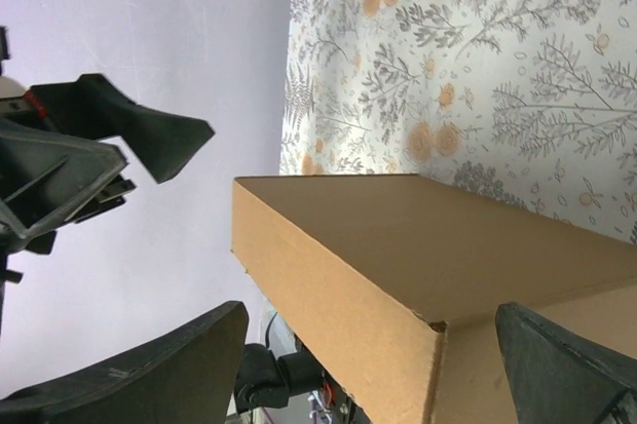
Prompt: Is the box located at (386, 259) positioned less than 42 millimetres from the arm's fingertips?
a. No
b. Yes
Response: a

